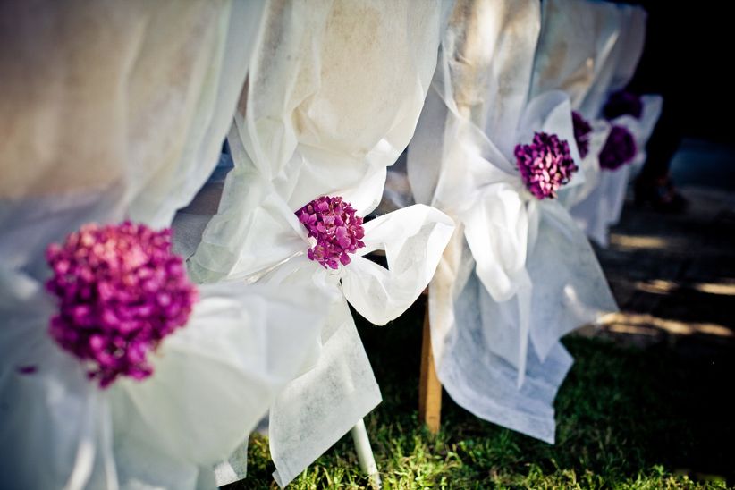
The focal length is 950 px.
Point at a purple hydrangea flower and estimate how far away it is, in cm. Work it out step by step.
Location: (117, 297)
Edges: (106, 386), (126, 222)
Apparent size = √((126 − 106)² + (386 − 222)²) = 165 px
Actual size ≈ 15.0 cm
Depth = focal length × actual size ÷ apparent size = 950 × 15.0 ÷ 165 = 86.4 cm
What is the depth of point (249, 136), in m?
0.96
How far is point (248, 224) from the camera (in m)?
0.99
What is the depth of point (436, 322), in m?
1.23
